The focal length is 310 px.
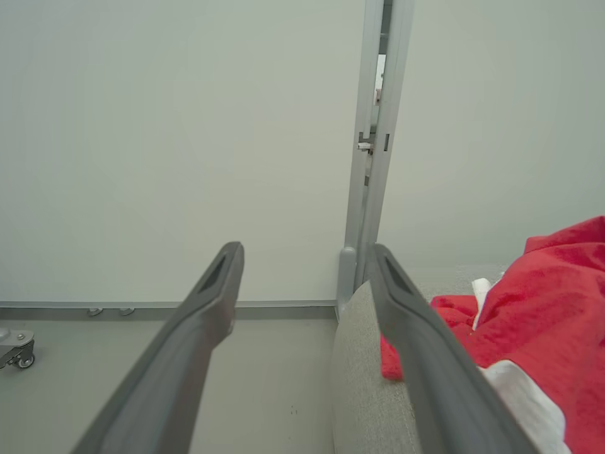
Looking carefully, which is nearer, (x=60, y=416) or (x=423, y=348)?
(x=423, y=348)

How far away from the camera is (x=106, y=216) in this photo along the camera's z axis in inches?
25.32

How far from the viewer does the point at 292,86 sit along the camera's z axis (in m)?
0.562

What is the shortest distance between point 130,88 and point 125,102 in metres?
0.027

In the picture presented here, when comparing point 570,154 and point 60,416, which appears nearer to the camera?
point 60,416

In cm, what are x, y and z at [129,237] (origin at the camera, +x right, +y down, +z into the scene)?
(-38.2, 2.3, 66.7)

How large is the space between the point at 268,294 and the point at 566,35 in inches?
31.05

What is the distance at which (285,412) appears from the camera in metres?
0.585

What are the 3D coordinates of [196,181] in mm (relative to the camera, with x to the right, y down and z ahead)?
(-217, -92, 625)

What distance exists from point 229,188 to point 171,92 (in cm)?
20.6

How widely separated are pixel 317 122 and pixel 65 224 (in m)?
0.581

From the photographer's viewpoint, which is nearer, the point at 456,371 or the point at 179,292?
the point at 456,371

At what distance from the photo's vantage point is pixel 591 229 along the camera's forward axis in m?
0.234

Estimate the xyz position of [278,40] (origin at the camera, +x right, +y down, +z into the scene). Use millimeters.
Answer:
(-40, -324, 528)

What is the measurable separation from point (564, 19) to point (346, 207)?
1.678 feet

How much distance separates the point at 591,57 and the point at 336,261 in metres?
0.631

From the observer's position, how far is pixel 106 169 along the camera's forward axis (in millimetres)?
600

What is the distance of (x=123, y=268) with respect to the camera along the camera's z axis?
70.0 cm

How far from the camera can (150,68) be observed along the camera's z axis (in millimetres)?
531

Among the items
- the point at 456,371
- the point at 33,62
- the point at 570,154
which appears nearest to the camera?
the point at 456,371

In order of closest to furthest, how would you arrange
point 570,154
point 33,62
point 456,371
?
point 456,371, point 33,62, point 570,154

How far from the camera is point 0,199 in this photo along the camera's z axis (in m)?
0.609

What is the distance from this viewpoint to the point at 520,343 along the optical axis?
19.3cm
